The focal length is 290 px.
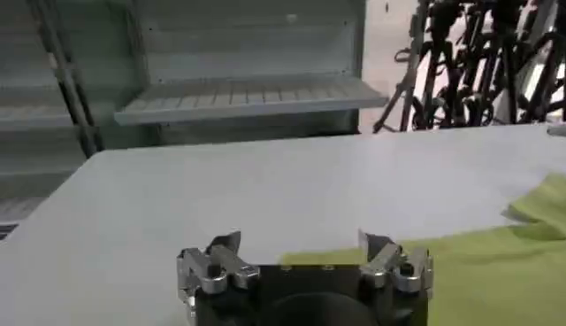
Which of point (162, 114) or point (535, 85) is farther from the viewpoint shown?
point (535, 85)

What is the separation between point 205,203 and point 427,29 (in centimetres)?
111.5

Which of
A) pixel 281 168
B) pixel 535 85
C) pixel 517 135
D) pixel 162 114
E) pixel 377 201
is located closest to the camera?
pixel 377 201

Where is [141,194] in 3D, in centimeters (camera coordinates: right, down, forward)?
(-19.6, 3.8, 40.0)

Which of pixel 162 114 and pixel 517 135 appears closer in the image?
pixel 517 135

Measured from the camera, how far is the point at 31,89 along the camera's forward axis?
1.154 m

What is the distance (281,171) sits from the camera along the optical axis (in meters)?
0.447

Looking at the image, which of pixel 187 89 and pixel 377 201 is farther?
pixel 187 89

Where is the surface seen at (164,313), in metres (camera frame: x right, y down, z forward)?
(-0.100, 0.123, 0.243)

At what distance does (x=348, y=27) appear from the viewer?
1.213 m

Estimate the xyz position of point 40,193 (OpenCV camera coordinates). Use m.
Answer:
(-0.987, 0.109, 1.171)

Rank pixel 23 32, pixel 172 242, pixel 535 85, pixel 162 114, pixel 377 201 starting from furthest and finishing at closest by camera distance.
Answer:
1. pixel 535 85
2. pixel 23 32
3. pixel 162 114
4. pixel 377 201
5. pixel 172 242

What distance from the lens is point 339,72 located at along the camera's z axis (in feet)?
4.250

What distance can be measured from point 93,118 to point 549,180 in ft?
3.346

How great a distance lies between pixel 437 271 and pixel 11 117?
120.3cm

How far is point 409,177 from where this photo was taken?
1.384 ft

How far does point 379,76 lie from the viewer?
118.4 centimetres

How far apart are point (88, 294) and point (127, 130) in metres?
0.889

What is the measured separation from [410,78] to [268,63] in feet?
1.986

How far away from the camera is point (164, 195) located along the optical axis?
0.396 m

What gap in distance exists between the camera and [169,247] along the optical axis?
12.21 inches

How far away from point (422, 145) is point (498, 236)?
229 mm

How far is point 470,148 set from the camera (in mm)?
501
